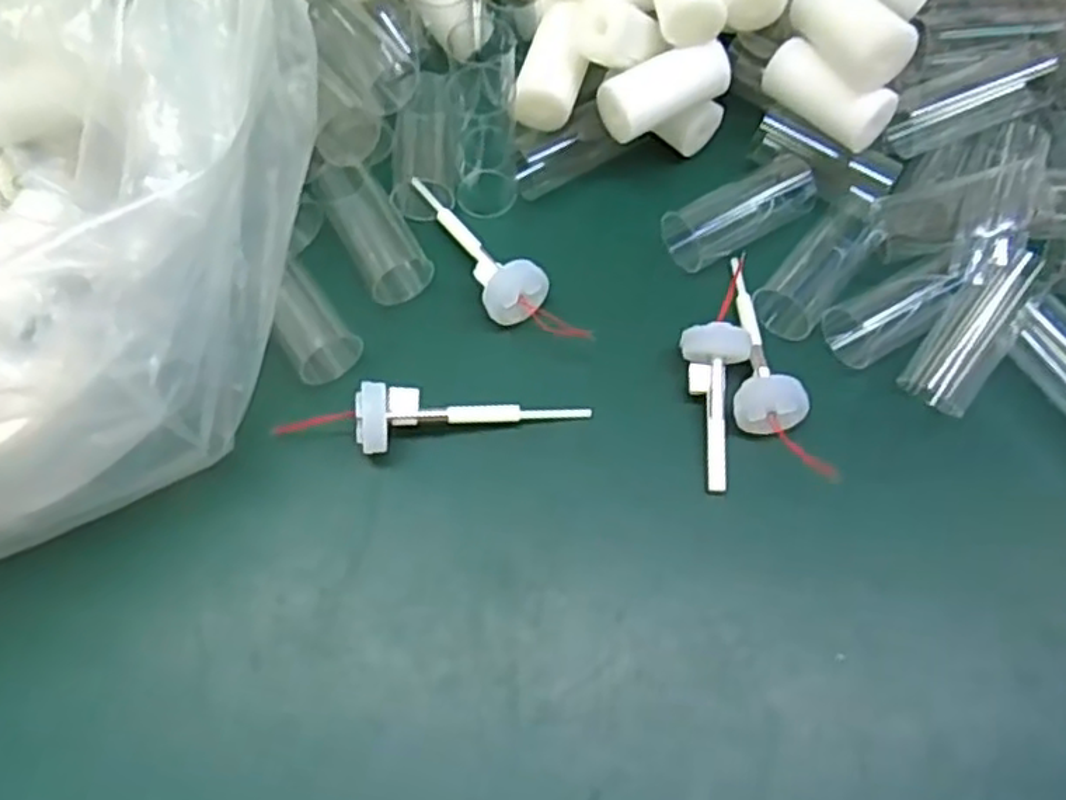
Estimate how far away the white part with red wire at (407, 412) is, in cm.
25.0
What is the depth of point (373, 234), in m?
0.270
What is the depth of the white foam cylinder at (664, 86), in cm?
27.7
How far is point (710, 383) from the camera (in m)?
0.253
